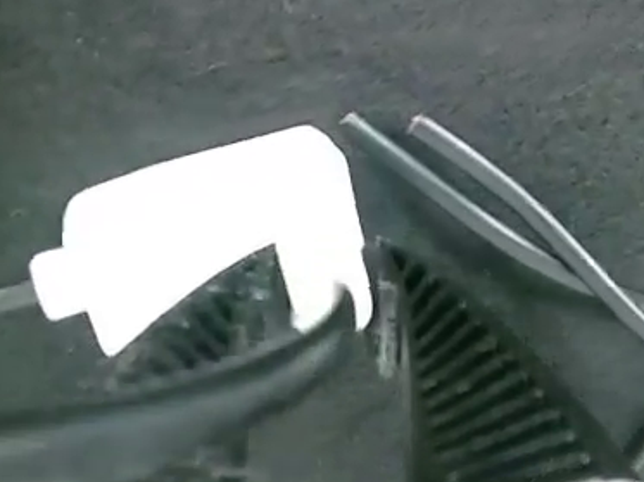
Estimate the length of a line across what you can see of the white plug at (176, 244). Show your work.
Real size: about 5.5 cm
Edges: (34, 260), (360, 224)
Size in pixels = sqrt((360 - 34)^2 + (260 - 224)^2) = 328 px
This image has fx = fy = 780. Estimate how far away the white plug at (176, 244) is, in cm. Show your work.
Distance from the camera = focal length * real size / size in pixels = 780 * 5.5 / 328 = 13.1 cm
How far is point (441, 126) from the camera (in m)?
0.138
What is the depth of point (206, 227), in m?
0.130
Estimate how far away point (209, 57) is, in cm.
12.7
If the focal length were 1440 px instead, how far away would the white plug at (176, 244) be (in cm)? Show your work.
Distance from the camera = focal length * real size / size in pixels = 1440 * 5.5 / 328 = 24.1 cm
